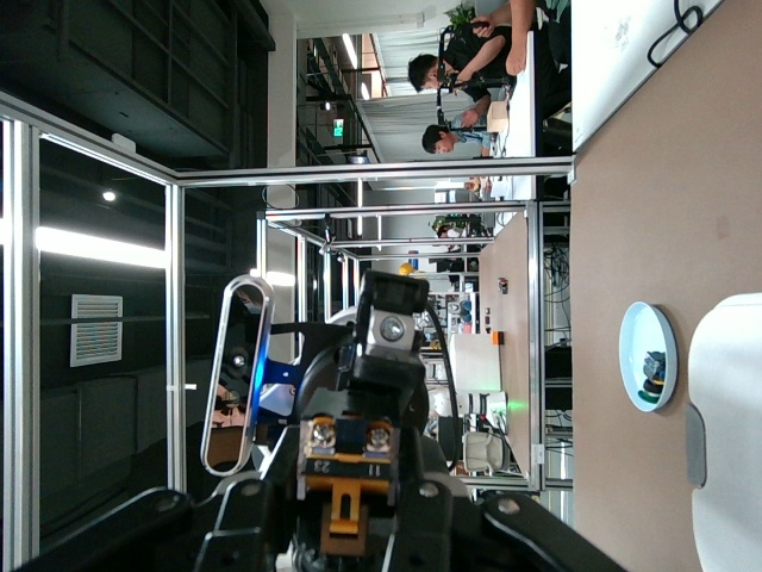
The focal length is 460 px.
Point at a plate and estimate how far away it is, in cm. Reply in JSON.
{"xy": [647, 336], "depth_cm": 76.6}
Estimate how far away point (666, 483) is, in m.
0.734
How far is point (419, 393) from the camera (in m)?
0.238
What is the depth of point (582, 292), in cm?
116.9
